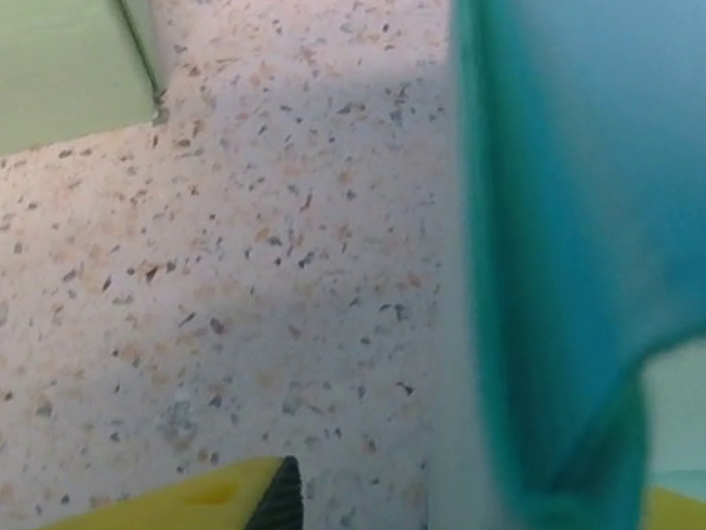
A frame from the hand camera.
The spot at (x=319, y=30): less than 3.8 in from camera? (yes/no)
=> No
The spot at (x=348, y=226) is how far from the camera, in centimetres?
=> 15.0 cm
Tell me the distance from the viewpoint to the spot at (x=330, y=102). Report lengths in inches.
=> 6.5 in
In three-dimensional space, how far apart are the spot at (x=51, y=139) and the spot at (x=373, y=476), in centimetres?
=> 10.3 cm
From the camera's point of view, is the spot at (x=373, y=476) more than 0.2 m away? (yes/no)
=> No
